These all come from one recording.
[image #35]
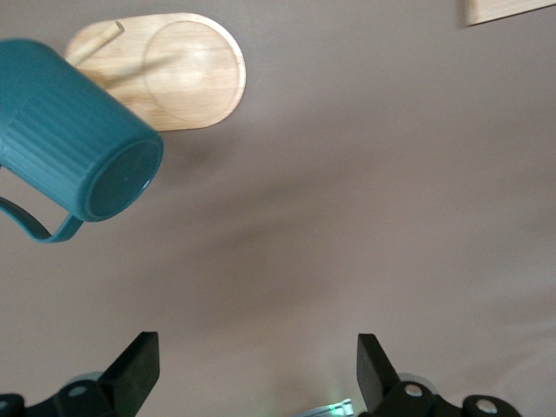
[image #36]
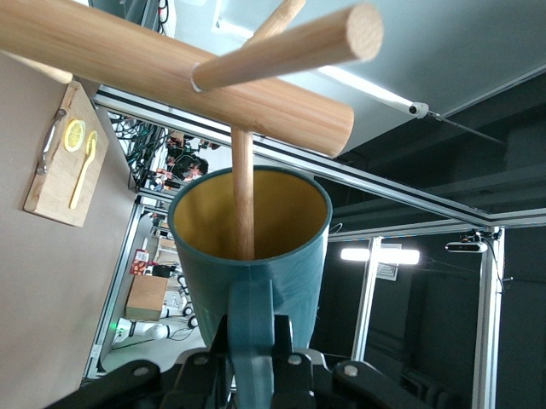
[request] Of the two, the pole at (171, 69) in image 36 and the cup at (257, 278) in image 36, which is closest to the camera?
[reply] the pole
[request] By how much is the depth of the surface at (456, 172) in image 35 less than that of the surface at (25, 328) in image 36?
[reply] 6.2 in
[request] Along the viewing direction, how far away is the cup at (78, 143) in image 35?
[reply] 7.5 in
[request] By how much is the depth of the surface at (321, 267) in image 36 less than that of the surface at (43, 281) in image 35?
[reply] 13.5 in
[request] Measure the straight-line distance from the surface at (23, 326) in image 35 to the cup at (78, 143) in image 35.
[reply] 19.4 in
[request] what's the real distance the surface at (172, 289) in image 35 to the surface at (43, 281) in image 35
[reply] 7.4 in
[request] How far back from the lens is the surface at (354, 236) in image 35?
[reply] 21.5 in
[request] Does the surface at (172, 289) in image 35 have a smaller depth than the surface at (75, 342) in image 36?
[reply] yes
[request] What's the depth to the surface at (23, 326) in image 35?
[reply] 20.7 in
